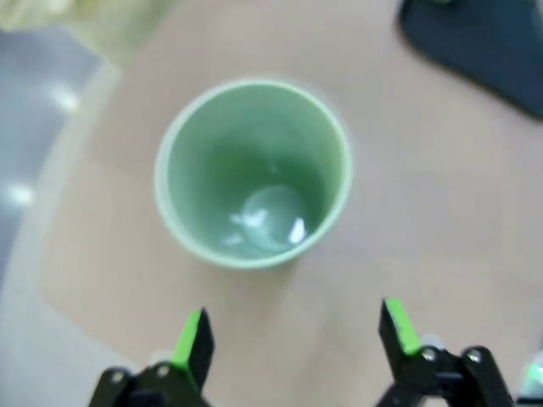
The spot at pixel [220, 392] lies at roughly 26.2 centimetres from the camera.
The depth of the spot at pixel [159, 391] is 8.0 centimetres.
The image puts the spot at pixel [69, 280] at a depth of 29.2 centimetres.
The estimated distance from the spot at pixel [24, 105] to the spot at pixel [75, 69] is 11.1 centimetres.
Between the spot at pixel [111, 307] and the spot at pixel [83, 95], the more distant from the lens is the spot at pixel [83, 95].
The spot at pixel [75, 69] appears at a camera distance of 35.0 centimetres.
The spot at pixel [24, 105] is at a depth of 35.2 centimetres.
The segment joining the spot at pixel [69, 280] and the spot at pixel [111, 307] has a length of 6.6 centimetres.
